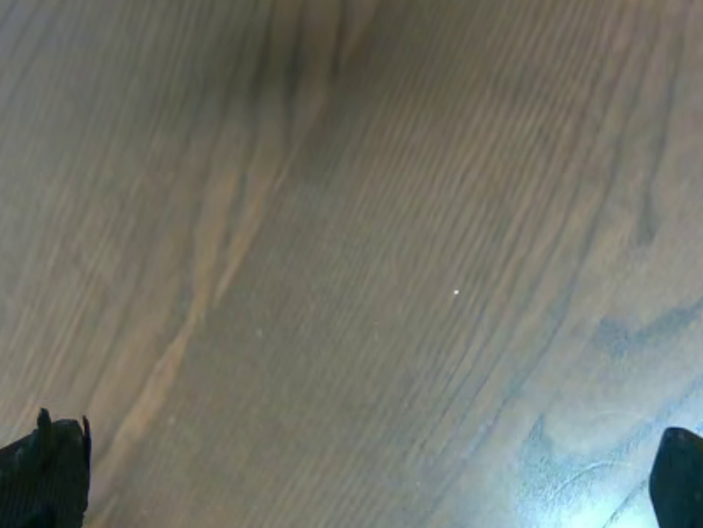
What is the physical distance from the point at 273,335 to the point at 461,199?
12.9cm

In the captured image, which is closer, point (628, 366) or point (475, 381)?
point (628, 366)

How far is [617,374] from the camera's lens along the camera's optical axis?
269 mm

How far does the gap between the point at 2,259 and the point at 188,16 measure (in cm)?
20.3

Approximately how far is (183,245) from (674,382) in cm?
27.1

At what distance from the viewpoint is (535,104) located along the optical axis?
0.278 metres

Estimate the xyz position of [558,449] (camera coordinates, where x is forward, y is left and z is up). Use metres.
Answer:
(0.279, -0.102, -0.092)

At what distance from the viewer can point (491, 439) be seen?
11.38 inches

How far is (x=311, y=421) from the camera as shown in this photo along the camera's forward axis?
319 millimetres

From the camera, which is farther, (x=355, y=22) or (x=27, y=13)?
(x=27, y=13)

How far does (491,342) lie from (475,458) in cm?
6.1

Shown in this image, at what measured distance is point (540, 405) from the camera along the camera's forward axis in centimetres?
28.1

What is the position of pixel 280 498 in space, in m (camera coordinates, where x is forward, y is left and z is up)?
(0.326, 0.040, -0.134)

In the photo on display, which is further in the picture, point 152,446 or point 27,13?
point 27,13

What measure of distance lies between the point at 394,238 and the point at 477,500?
0.466 feet

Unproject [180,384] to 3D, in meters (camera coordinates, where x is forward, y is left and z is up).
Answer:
(0.344, 0.102, -0.072)

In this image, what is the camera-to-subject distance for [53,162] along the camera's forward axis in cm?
37.0

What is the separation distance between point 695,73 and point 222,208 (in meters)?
0.252

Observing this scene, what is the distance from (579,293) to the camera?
274 mm

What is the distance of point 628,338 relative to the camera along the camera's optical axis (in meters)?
0.268

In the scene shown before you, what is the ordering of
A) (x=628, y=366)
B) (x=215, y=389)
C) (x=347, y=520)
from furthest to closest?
1. (x=215, y=389)
2. (x=347, y=520)
3. (x=628, y=366)

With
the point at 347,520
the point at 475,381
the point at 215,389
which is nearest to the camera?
the point at 475,381

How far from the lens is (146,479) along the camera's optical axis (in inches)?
13.91
